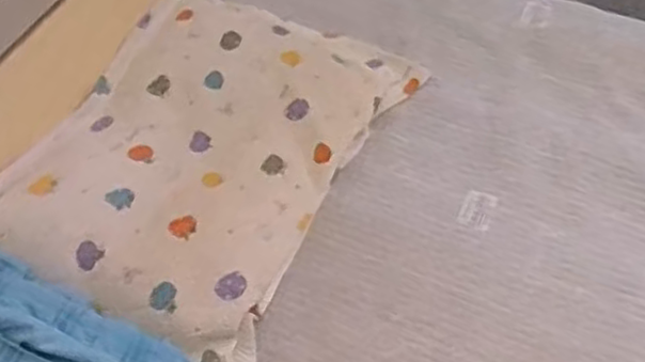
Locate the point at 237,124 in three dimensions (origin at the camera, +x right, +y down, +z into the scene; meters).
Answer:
(-0.145, -0.096, 1.256)

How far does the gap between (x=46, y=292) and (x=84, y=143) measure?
34.6cm

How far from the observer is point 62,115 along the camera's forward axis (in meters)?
1.183

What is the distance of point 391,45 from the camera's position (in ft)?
4.807

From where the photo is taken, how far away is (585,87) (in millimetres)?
1399

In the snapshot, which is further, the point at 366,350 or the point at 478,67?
the point at 478,67

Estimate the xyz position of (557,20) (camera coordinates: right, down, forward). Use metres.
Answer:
(0.458, -0.313, 1.473)

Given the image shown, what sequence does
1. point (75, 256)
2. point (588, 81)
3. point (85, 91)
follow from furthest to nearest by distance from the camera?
point (588, 81)
point (85, 91)
point (75, 256)

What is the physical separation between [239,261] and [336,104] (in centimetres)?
36.8

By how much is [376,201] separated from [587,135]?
40.9 centimetres

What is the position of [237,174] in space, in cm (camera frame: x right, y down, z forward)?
(-13.6, -1.0, 118.7)

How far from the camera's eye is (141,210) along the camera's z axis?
111.1 centimetres

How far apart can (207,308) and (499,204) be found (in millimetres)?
498

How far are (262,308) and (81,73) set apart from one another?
0.513m

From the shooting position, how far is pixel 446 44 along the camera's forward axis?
1.463m

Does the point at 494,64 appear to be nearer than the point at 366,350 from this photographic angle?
No

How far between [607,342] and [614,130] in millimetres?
411

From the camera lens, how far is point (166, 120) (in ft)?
4.073

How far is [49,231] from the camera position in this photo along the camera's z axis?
1063 millimetres

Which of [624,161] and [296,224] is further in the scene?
[624,161]

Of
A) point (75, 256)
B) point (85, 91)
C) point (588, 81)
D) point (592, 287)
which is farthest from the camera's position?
point (588, 81)

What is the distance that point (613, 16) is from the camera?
4.772 ft

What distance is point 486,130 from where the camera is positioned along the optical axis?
1347 mm
